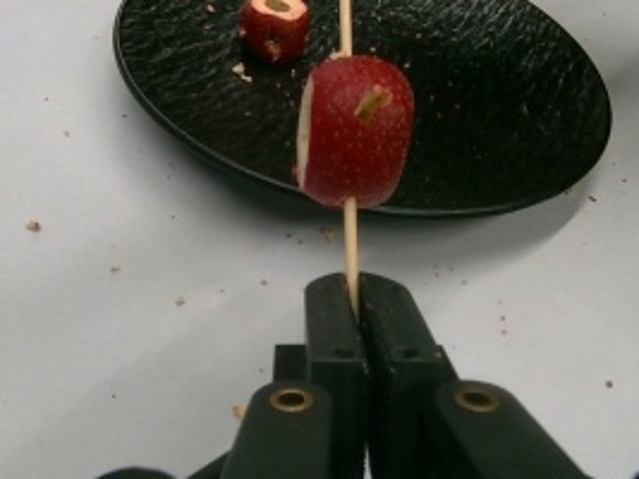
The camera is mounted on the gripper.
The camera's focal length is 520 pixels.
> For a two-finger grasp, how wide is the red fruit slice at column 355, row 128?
21 millimetres
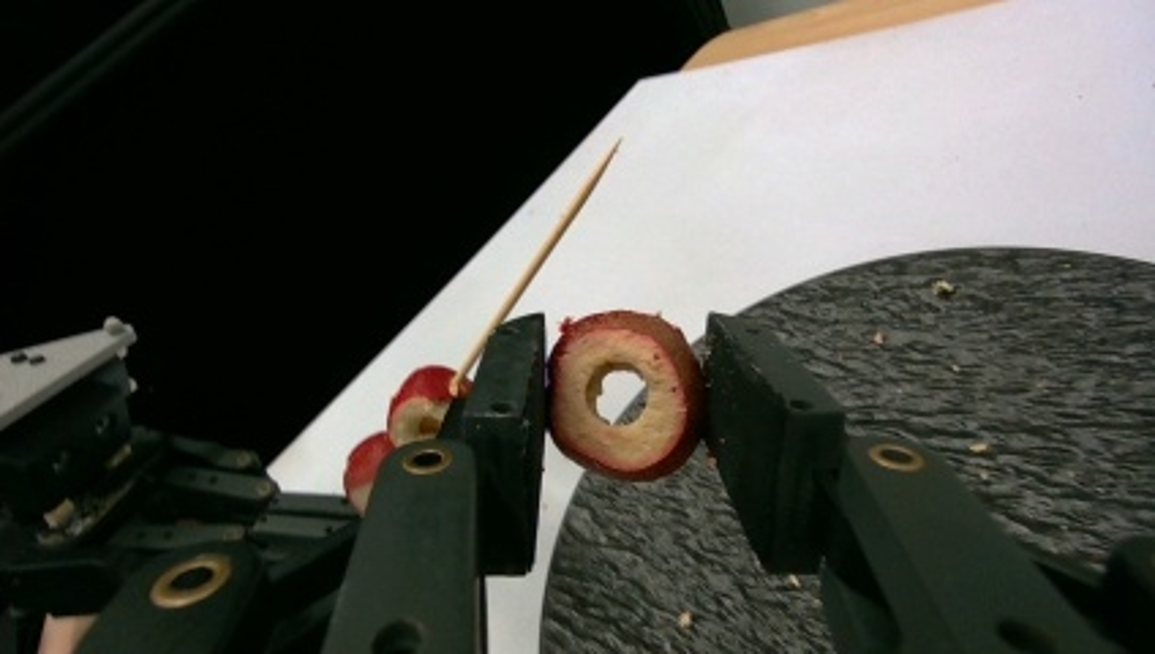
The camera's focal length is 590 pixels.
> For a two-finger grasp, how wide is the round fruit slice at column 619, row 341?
23 millimetres
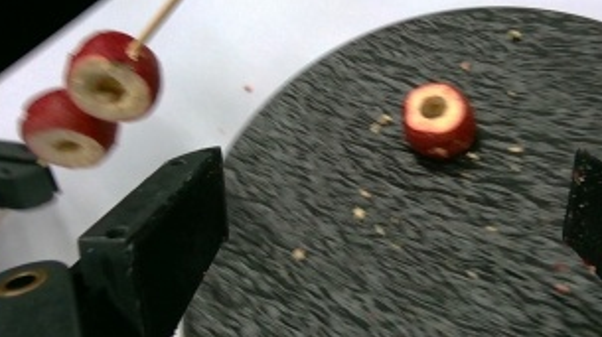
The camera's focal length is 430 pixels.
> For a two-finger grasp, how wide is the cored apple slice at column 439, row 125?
28 millimetres
